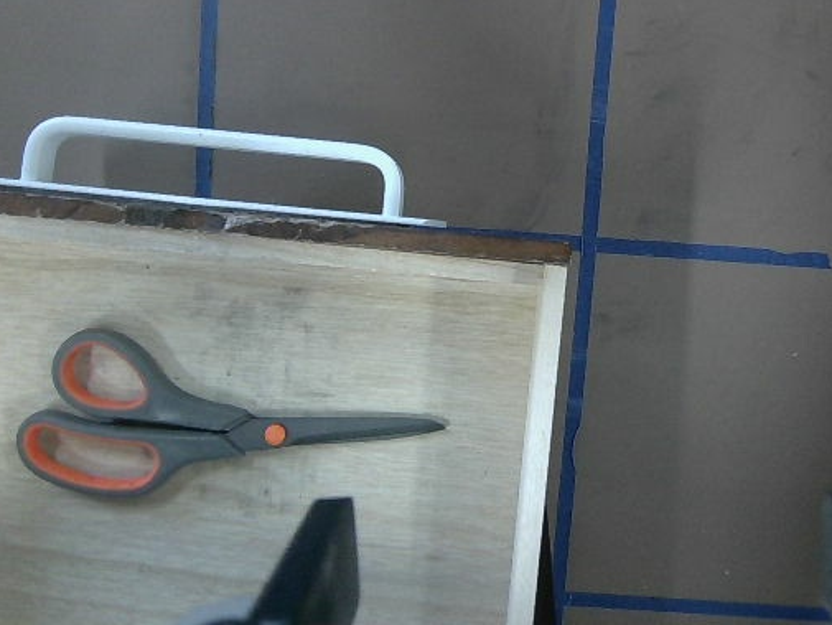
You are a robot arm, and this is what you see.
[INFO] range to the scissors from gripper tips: 287 mm
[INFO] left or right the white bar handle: Left
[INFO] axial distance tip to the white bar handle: 184 mm
